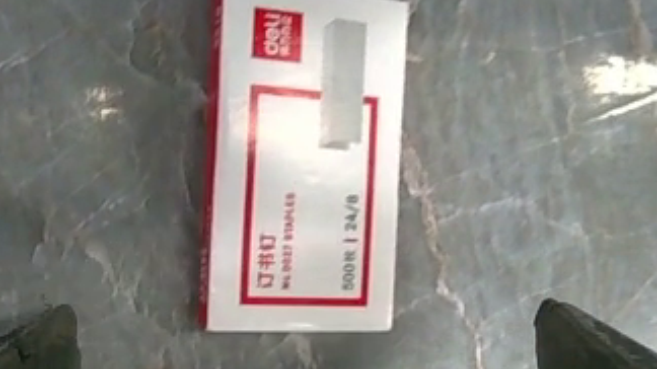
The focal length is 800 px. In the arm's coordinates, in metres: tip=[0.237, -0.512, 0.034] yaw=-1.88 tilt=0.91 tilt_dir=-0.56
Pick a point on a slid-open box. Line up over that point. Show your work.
Slid-open box: pixel (311, 9)
Where the gripper would land: (290, 323)
Error right in the picture ≈ 0.004 m
Error up in the picture ≈ 0.062 m
Picture right, in the arm's axes = (cos(yaw), sin(yaw)) = (cos(-1.88), sin(-1.88)) = (-0.304, -0.953)
Picture up, in the arm's axes = (-sin(yaw), cos(yaw)) = (0.953, -0.304)
Move = error right * picture right + error up * picture up = 0.004 * (-0.304, -0.953) + 0.062 * (0.953, -0.304) = (0.058, -0.023) m
Goal = tip + move = (0.237, -0.512) + (0.058, -0.023) = (0.295, -0.535) m
Length of the move = sqrt(0.058^2 + (-0.023)^2) = 0.062 m
Lined up to begin with (within 0.02 m)? 0.062 >= 0.02, so no
